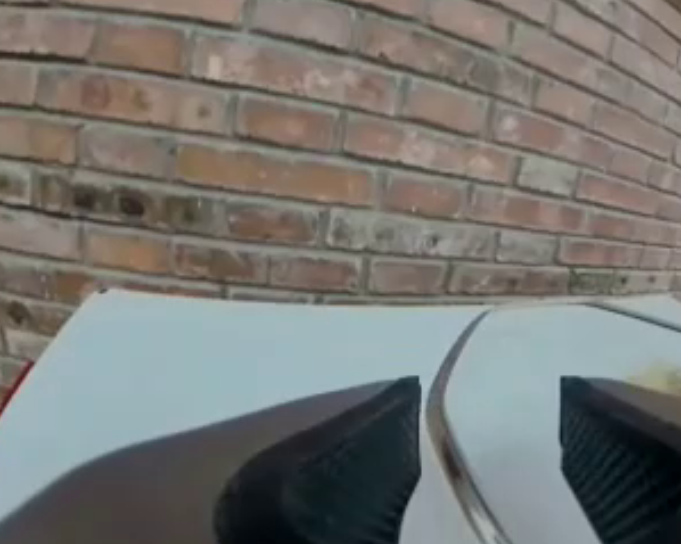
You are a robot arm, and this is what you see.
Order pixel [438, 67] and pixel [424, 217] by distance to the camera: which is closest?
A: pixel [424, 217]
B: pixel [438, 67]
B
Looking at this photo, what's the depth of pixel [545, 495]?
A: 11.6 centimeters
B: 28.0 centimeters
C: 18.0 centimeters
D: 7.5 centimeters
C
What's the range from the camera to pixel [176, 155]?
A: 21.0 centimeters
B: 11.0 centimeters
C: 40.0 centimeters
C
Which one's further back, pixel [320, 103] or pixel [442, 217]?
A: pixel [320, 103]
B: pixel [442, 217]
B
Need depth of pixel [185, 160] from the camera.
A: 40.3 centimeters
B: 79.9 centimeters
A
